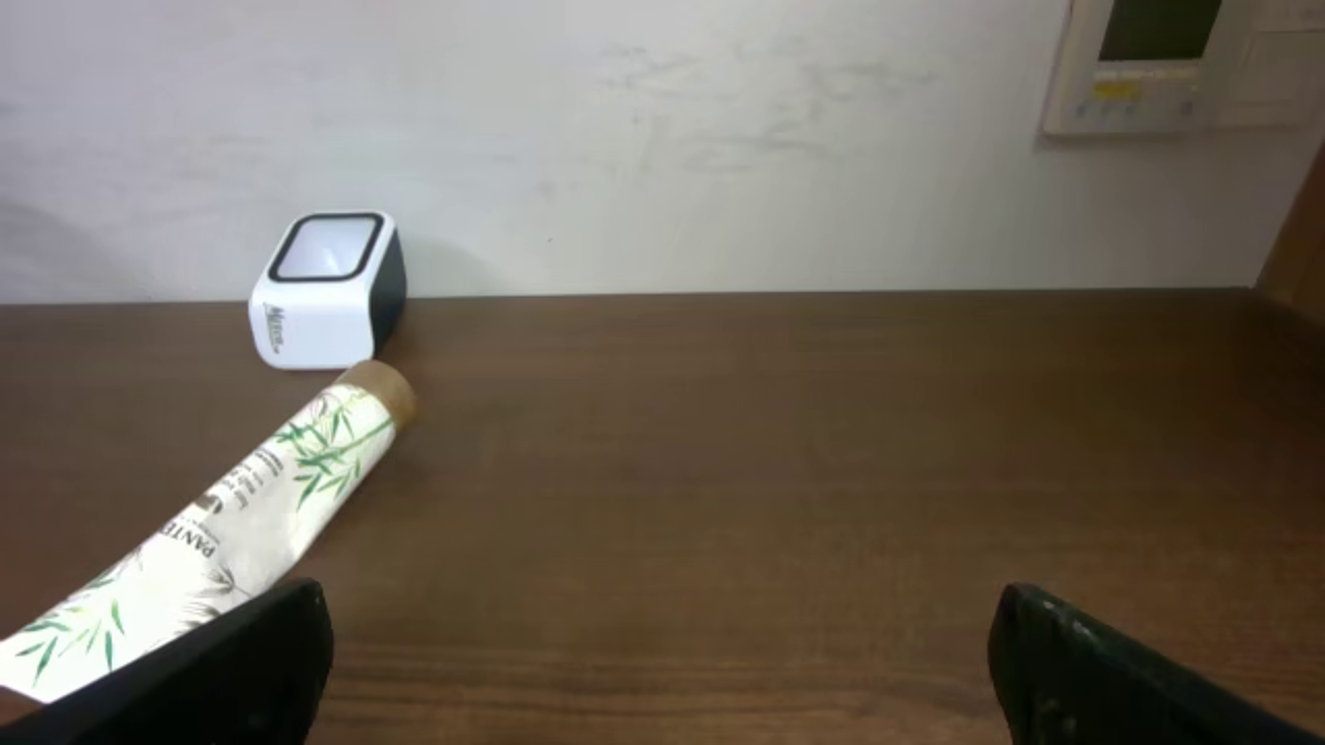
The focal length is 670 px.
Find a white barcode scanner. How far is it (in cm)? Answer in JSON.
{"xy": [328, 292], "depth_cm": 49.1}
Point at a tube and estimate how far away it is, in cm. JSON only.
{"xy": [228, 547], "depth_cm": 29.4}
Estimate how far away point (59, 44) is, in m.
0.53
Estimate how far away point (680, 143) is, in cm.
56.9
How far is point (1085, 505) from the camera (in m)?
0.37
